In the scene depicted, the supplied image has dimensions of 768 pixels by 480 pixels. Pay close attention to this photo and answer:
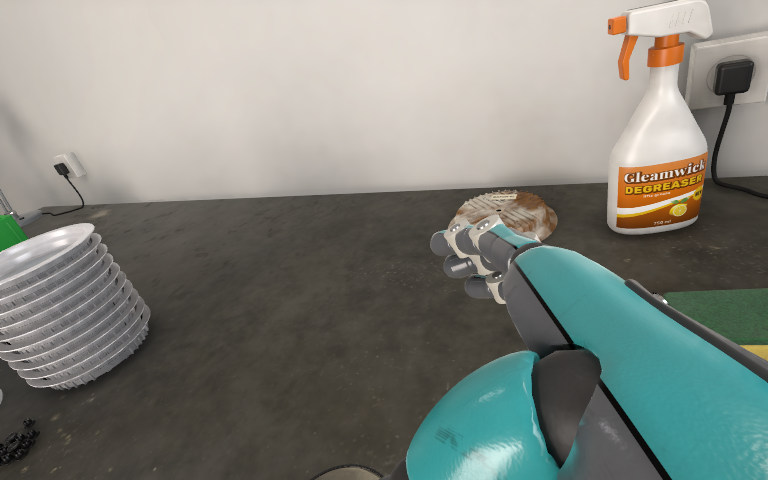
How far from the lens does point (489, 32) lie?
651 mm

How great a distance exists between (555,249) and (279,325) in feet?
1.71

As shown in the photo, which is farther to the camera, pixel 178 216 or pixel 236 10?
pixel 178 216

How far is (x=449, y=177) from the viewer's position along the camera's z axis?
0.83 meters

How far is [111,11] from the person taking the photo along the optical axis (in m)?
0.97

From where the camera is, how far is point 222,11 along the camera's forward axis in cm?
84.1

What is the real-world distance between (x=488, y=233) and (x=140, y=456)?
1.572 feet

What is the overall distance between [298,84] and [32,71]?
1.01m

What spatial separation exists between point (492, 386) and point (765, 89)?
707 millimetres

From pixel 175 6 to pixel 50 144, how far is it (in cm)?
94.6

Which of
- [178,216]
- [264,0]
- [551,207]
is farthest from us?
[178,216]

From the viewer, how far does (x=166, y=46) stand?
95.8 cm

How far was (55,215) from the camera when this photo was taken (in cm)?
146.8

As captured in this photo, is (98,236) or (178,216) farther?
(178,216)

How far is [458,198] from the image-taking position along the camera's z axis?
0.76 metres

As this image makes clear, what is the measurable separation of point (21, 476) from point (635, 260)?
29.43 inches

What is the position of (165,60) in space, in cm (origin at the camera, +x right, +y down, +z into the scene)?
(-54.3, -44.6, 98.4)

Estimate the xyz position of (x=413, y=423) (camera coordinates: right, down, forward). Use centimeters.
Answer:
(2.8, 17.2, 37.2)

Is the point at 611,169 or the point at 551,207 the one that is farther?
the point at 551,207

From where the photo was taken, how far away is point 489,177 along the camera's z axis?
31.05 inches

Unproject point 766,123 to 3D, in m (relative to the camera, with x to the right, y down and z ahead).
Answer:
(0.547, -0.166, 0.566)

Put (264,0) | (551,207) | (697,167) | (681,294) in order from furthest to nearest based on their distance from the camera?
(264,0)
(551,207)
(697,167)
(681,294)

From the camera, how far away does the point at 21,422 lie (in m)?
0.51
